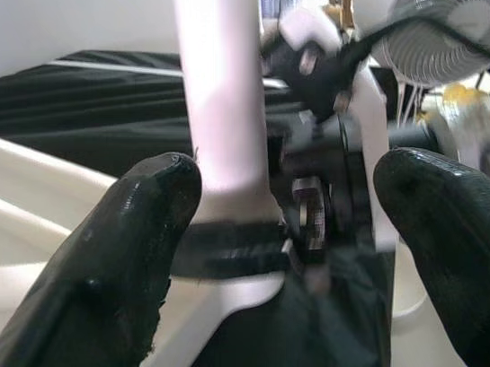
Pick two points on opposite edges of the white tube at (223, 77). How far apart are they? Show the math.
Actual size ≈ 3.2 cm
Edges: (184, 81), (260, 74)
Size in pixels = √((260 - 184)² + (81 - 74)²) = 76 px
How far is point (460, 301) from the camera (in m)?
0.07
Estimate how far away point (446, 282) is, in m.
0.07
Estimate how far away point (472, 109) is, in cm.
15.1
